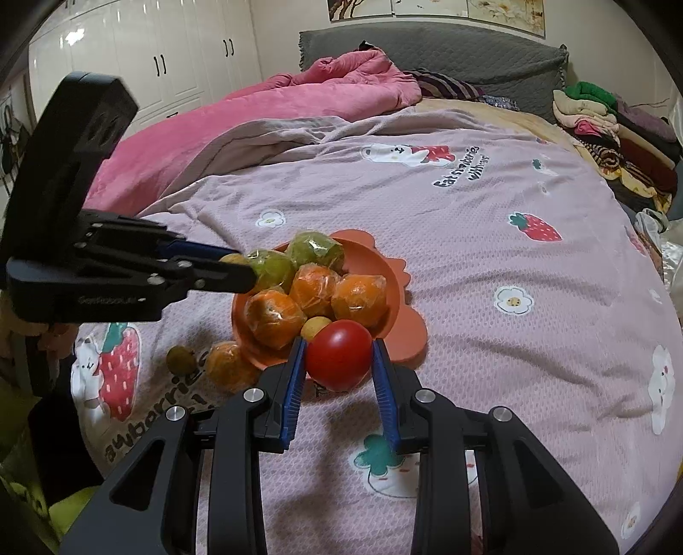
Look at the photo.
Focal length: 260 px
With the tomato at (340, 357) as the reference, is the small fruit at (182, 360) to its left or right in the image? left
Is the tomato at (340, 357) too wide to grasp if the fingers open to 5 cm? Write 1 for yes and 0 for no. 0
Destination is the small fruit at (182, 360). Moving the tomato at (340, 357) there: closer to the camera or farther from the camera? farther
